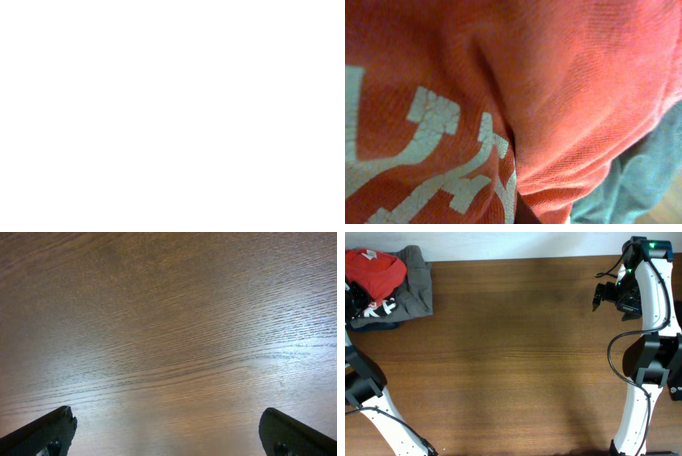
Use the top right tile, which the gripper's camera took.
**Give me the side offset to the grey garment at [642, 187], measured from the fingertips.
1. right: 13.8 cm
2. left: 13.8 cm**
1.

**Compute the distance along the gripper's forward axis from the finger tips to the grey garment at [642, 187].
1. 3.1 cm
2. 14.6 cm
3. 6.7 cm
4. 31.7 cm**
3.

